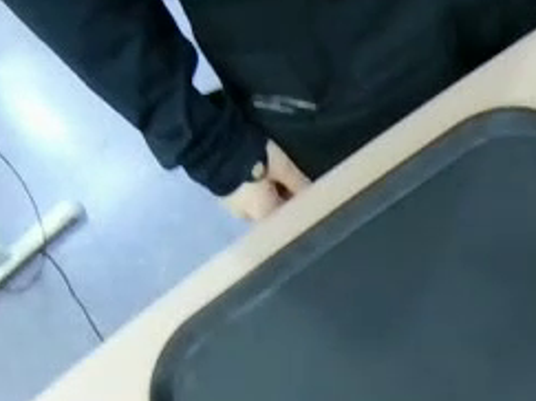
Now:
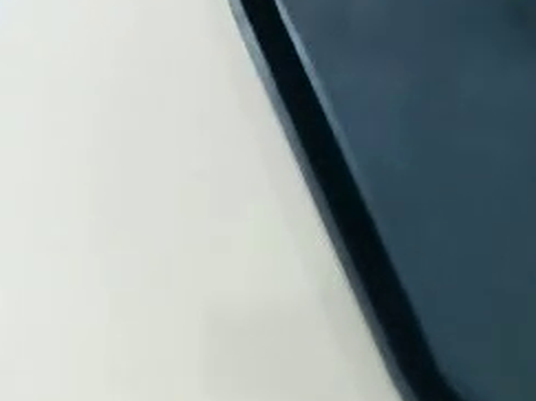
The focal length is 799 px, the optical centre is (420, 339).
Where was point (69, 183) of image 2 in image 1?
out of view
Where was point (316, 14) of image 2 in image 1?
out of view
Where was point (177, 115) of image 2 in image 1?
out of view
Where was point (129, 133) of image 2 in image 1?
out of view
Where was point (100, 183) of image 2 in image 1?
out of view
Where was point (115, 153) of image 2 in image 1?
out of view
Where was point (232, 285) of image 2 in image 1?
out of view
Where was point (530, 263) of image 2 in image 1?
out of view
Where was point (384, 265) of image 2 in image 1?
out of view
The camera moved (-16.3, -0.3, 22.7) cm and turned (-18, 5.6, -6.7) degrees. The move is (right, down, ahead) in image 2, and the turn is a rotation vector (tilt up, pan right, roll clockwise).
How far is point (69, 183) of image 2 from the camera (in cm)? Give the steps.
Same point in image 1: out of view, so can't triangulate
Depth by eye ≈ 30.5 cm
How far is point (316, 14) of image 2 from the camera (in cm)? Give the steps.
Same point in image 1: out of view, so can't triangulate
Depth by eye ≈ 28.3 cm
